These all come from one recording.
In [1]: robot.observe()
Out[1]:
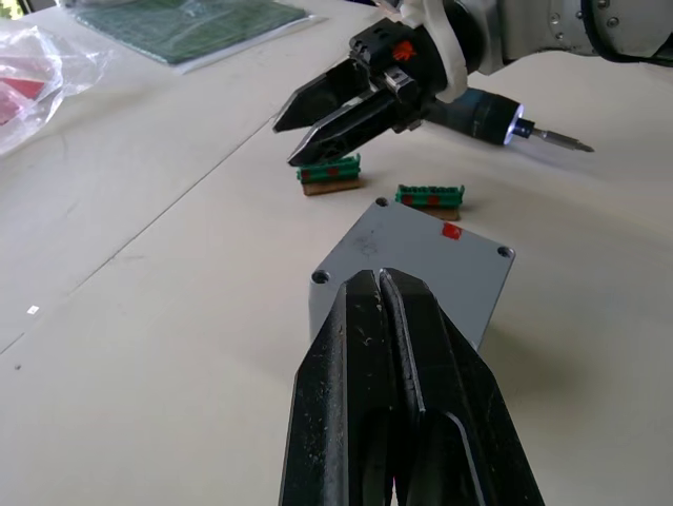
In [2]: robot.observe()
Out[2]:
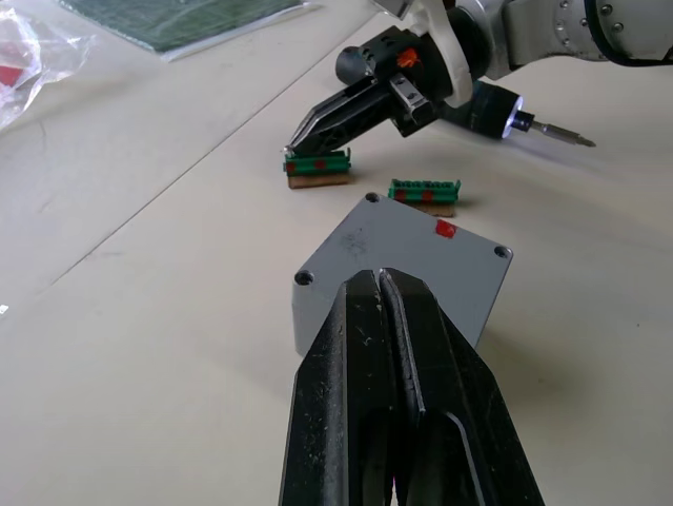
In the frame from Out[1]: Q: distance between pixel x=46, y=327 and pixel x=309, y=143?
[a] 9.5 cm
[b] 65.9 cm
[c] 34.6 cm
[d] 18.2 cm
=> d
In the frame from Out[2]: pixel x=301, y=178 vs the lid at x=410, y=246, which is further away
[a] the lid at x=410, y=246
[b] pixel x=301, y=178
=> b
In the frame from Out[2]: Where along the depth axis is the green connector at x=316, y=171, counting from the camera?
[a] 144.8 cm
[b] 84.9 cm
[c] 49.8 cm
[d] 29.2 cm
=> d
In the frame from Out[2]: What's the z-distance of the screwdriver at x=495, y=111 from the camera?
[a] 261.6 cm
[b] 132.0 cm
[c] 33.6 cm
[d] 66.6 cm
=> c
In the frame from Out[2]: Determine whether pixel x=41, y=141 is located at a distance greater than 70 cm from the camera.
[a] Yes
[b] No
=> b
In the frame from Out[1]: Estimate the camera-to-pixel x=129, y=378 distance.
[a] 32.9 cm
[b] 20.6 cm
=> b
